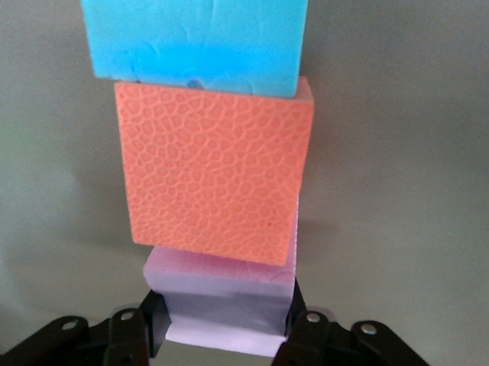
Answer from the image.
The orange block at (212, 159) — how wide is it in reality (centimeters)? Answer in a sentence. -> The real-world width of the orange block at (212, 159) is close to 6.0 cm.
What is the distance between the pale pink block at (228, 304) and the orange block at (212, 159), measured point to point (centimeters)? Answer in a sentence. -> The direct distance between the pale pink block at (228, 304) and the orange block at (212, 159) works out to 7.1 cm.
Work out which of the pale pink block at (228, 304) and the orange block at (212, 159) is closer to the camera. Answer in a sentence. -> Weighing the pale pink block at (228, 304) against the orange block at (212, 159) for camera distance, the nearer is the orange block.
